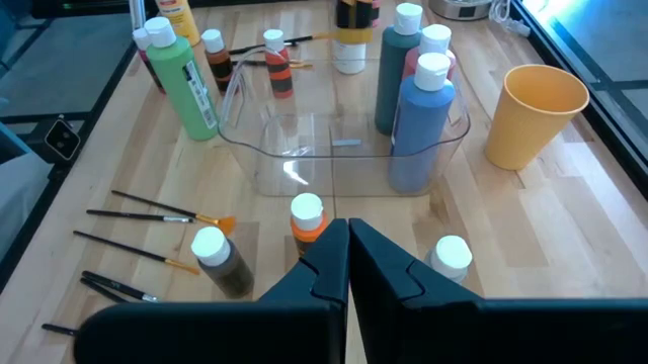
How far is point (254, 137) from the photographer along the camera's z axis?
1.425ft

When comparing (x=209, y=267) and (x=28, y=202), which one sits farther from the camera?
(x=28, y=202)

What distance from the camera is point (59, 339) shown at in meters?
0.32

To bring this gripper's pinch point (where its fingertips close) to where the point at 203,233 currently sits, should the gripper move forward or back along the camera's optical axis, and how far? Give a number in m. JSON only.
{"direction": "forward", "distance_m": 0.159}

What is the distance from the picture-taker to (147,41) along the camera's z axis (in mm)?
419

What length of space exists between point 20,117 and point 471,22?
2361 mm

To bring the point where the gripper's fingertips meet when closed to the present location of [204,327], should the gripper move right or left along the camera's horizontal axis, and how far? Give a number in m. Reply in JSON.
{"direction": "left", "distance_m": 0.023}

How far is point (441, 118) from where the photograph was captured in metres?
0.29

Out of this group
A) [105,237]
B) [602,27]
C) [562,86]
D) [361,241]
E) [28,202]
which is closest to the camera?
[361,241]

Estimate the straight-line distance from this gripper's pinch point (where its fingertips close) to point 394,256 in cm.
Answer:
3.3

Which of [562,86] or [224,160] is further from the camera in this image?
[224,160]

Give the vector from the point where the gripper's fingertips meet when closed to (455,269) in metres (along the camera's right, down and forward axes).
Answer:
(0.087, 0.048, 0.131)

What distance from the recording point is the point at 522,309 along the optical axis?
0.112ft

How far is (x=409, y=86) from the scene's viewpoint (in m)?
0.30

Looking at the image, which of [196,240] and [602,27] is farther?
[602,27]

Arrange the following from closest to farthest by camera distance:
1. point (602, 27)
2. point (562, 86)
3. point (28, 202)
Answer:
point (562, 86)
point (28, 202)
point (602, 27)

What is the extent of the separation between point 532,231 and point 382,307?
0.36m

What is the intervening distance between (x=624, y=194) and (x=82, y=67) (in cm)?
270.5

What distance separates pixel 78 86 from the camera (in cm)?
199.7

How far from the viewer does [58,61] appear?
217.9 cm

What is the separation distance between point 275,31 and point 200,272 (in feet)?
1.07

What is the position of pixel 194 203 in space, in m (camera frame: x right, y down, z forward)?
(-0.159, 0.031, 0.407)

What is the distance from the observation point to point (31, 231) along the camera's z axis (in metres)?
0.39

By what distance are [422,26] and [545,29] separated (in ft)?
0.67

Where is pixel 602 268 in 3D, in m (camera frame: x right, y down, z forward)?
(0.285, 0.091, 0.330)

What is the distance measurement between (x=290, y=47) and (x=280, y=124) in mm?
206

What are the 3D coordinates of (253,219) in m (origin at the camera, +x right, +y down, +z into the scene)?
(-0.082, 0.048, 0.389)
